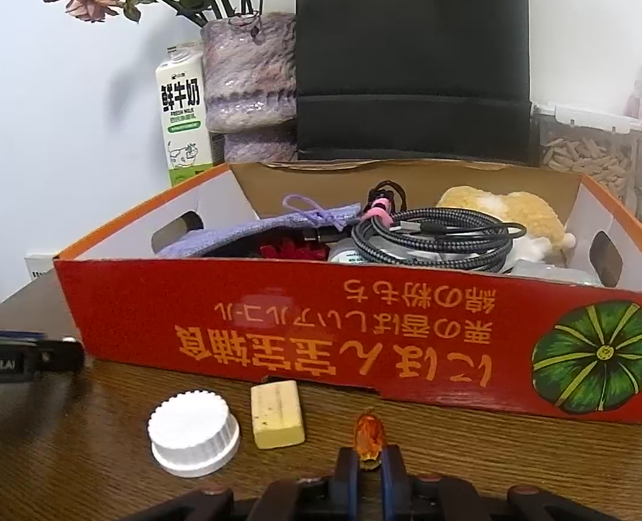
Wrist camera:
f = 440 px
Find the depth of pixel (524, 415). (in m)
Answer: roughly 0.181 m
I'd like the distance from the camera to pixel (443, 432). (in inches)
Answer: roughly 7.0 in
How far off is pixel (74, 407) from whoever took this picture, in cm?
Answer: roughly 22.0 cm
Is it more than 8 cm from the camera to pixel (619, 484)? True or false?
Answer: true
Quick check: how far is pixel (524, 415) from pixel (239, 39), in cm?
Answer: roughly 49.9 cm
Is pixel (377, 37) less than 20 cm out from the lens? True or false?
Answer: false
